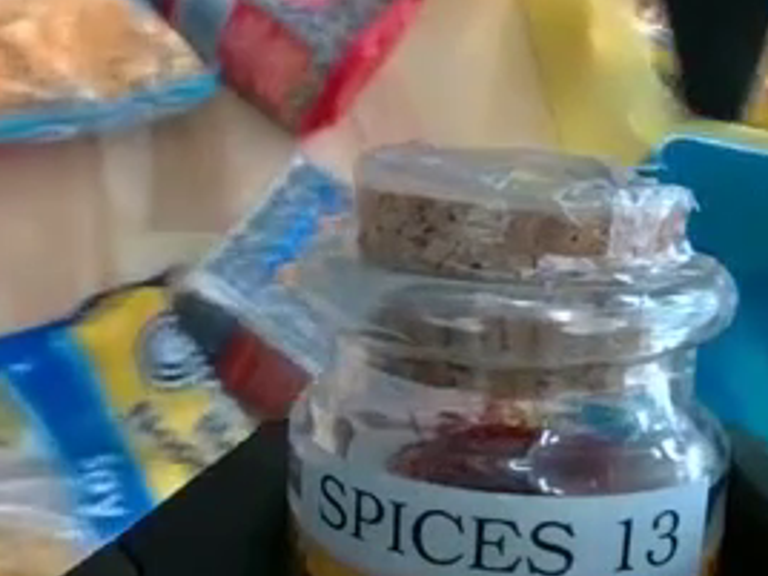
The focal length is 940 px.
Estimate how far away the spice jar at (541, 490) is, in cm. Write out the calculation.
Real size ≈ 3.6 cm
Opposite edges: (291, 481), (718, 497)
Size in pixels = √((718 − 291)² + (497 − 481)²) = 427 px
Depth = focal length × real size ÷ size in pixels = 940 × 3.6 ÷ 427 = 7.9 cm
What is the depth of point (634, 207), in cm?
7.5
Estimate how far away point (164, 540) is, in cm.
7.4
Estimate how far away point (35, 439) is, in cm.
23.4
